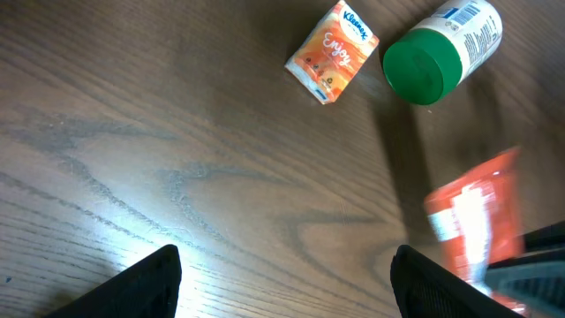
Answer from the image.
**Question:** Reading this photo left to right like a line of text, which comes first, the green-lidded jar or the orange Kleenex tissue pack?
**Answer:** the orange Kleenex tissue pack

**Question:** A person faces the camera. To push the green-lidded jar toward the orange Kleenex tissue pack, which way should they slide it, their left or right?
**Answer:** right

